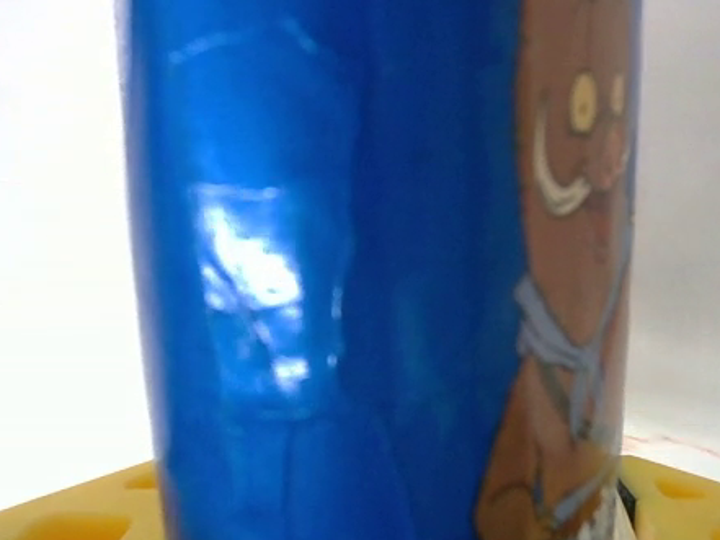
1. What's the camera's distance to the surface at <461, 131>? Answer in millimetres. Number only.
55
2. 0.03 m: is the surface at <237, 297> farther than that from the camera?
yes
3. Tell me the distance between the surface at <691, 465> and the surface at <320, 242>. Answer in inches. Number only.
5.5
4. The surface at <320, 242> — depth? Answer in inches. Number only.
2.1
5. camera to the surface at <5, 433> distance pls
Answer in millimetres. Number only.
240
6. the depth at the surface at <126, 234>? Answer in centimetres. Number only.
22.3
